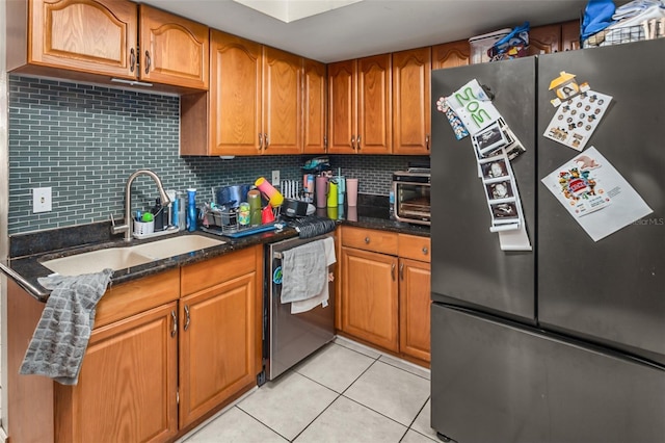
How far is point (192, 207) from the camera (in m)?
2.336
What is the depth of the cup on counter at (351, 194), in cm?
324.6
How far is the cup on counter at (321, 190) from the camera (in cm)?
319.7
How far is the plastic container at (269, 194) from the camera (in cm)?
262.3
